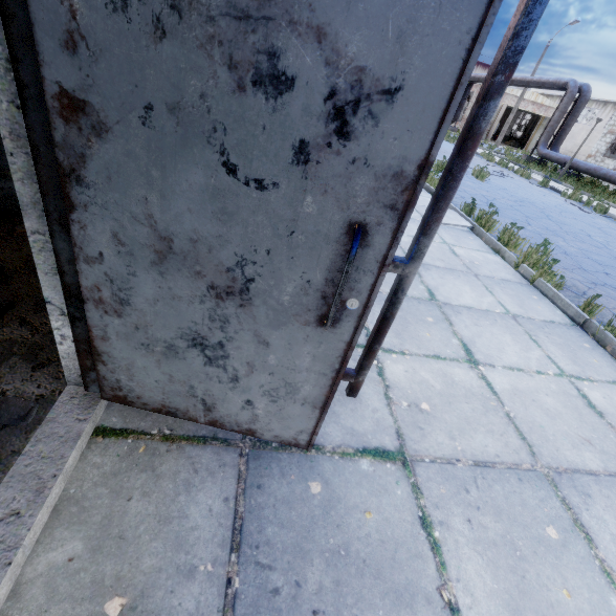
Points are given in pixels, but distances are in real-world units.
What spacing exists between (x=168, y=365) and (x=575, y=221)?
12903mm

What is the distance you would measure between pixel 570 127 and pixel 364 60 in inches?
1209

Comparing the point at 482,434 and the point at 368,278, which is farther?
the point at 482,434

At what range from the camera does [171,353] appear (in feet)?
5.08

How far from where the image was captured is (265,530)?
156 centimetres

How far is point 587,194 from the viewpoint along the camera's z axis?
56.9 ft

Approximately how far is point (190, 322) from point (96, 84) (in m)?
0.85

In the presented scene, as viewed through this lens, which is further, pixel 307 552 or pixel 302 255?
pixel 307 552

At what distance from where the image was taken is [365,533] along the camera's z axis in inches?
65.2

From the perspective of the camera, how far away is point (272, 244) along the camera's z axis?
3.92 feet

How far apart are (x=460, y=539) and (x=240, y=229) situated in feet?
6.24

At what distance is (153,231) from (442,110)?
3.30 ft

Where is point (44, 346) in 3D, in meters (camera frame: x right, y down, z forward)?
(-1.58, 0.23, 1.99)

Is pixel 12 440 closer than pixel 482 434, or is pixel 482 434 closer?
pixel 12 440

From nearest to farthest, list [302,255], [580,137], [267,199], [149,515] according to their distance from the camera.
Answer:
1. [267,199]
2. [302,255]
3. [149,515]
4. [580,137]

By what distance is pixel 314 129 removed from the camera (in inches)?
38.7

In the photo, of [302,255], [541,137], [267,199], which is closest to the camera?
[267,199]

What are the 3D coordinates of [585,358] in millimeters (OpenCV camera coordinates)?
(2986, 550, 3620)

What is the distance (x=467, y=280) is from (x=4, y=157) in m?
5.11

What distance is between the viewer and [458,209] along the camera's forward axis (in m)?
7.36

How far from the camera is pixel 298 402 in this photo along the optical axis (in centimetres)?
164

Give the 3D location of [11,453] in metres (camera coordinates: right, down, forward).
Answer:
(-1.33, 0.65, 1.49)

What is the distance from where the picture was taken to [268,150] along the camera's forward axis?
1028 mm
